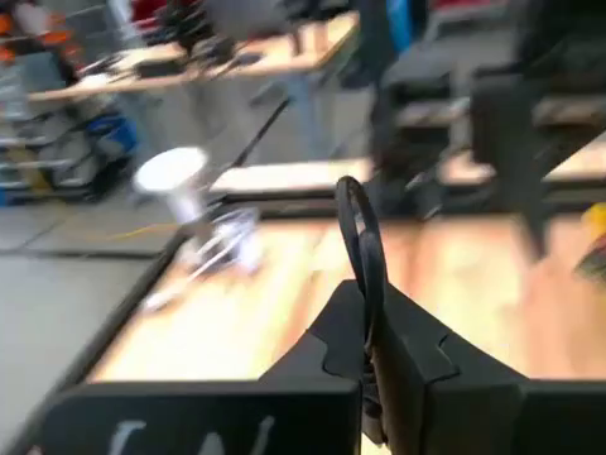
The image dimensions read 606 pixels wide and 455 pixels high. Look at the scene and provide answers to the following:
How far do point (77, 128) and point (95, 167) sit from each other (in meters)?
0.28

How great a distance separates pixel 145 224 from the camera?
8.307 feet

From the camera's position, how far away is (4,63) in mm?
2383

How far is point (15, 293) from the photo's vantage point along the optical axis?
2.27 m

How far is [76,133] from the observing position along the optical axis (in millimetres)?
2837

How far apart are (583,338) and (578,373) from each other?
0.145 feet

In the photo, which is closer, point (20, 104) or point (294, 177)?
point (294, 177)

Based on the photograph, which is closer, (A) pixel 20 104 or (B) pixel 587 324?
(B) pixel 587 324

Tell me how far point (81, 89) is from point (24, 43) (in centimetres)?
41.5

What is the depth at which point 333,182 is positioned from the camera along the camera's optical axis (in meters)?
0.74

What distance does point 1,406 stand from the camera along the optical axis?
1.68m

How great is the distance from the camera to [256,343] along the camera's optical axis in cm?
51.3

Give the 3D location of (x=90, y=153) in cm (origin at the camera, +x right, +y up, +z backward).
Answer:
(-146.4, 50.9, -292.3)

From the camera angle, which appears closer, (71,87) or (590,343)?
(590,343)

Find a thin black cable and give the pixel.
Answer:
(359, 247)

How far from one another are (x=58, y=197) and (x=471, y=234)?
3084mm

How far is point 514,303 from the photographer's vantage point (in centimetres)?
45.8

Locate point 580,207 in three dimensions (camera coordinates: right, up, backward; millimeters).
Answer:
(382, 27, -535)
